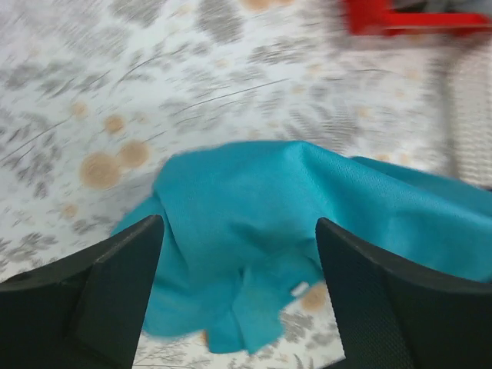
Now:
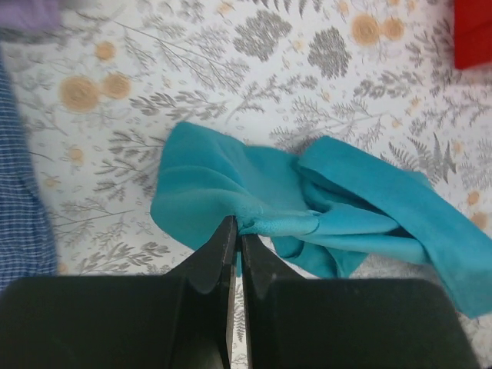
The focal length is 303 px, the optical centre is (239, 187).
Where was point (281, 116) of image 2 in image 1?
[172, 86]
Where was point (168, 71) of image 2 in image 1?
[33, 39]
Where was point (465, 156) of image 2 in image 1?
[369, 120]
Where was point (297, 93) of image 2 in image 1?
[187, 61]
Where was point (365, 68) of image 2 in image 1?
[258, 34]
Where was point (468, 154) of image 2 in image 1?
[371, 118]
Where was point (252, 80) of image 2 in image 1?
[135, 48]
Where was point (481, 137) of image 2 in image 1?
[381, 100]
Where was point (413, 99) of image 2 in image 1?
[311, 65]
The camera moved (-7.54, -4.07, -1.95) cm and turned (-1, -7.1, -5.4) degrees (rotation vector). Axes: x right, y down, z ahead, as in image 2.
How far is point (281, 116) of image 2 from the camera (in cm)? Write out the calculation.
Match in image 1: (172, 86)
Lens distortion: small
Without the rotation = (172, 86) rotated by (1, 7.1, 5.4) degrees = (220, 78)
Parallax in x = 220 − 281 = -61 px
Pixels from centre = 220 − 239 = -19 px
Depth = (focal length × move right − pixels from centre × move ahead) / parallax = (303 × (-7.54) − (-19) × (-1.95)) / (-61) = (-2284.62 − 37.05) / (-61) = -2321.67 / (-61) = 38.1 cm
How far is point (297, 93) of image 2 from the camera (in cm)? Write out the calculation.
Match in image 1: (187, 61)
Lens distortion: small
Without the rotation = (187, 61) rotated by (1, 7.1, 5.4) degrees = (237, 54)
Parallax in x = 237 − 297 = -60 px
Pixels from centre = 237 − 239 = -2 px
Depth = (focal length × move right − pixels from centre × move ahead) / parallax = (303 × (-7.54) − (-2) × (-1.95)) / (-60) = (-2284.62 − 3.9) / (-60) = -2288.52 / (-60) = 38.1 cm
